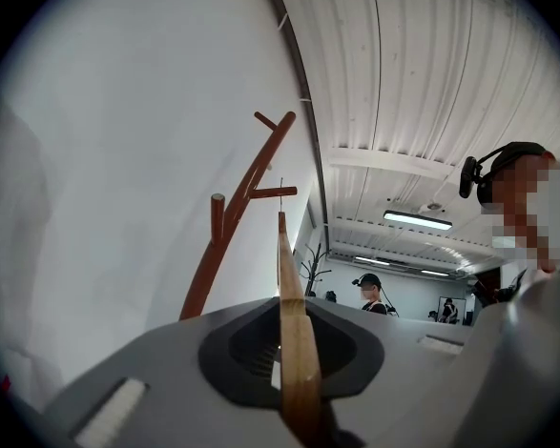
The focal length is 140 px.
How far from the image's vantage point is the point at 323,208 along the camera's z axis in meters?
2.71

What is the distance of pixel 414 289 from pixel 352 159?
195.26 inches

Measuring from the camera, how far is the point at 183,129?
366 mm

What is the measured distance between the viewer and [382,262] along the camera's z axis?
12.680 feet

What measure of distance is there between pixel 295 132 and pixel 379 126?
0.89m

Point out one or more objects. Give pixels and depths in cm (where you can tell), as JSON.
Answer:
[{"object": "coat rack", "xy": [221, 232], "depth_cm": 21.3}, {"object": "hanger", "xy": [286, 272]}]

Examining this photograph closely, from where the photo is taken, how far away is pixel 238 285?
0.75 meters

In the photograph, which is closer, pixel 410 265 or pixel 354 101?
pixel 354 101

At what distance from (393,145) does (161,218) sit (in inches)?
78.44

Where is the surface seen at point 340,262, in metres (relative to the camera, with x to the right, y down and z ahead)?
(2.138, 1.377, 4.789)

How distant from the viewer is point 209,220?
0.53 m

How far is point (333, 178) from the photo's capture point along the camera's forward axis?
2.08 metres

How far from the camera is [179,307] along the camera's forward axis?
432 millimetres

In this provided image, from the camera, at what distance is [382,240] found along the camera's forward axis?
127.14 inches

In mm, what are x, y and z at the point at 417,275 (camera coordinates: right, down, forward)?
(4460, 1672, 3406)

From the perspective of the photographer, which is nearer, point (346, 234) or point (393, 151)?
point (393, 151)

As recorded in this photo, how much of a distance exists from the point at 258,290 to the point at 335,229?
310.8 centimetres

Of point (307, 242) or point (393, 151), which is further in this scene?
point (307, 242)
